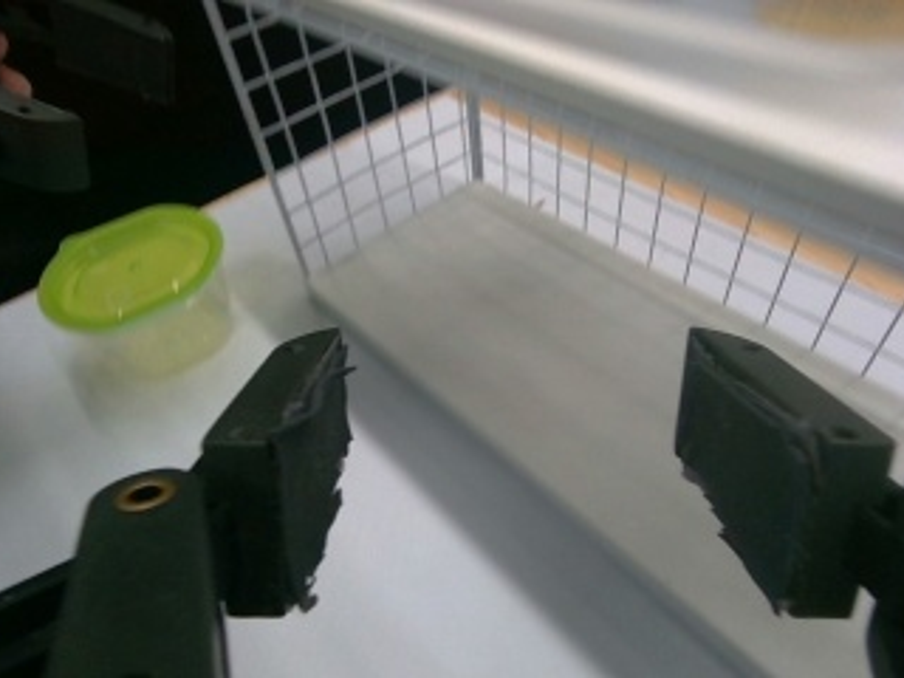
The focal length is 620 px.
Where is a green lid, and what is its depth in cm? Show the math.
Position in the image: (128, 266)
Opposite edges: (39, 303), (219, 234)
Size in the image = sqrt((219 - 39)^2 + (303 - 234)^2) = 193 px
Actual size ≈ 10.3 cm
Distance from the camera = focal length * actual size / size in the image = 620 * 10.3 / 193 = 33.1 cm
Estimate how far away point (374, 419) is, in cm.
33.7
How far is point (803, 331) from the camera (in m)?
0.347
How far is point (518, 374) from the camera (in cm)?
33.2
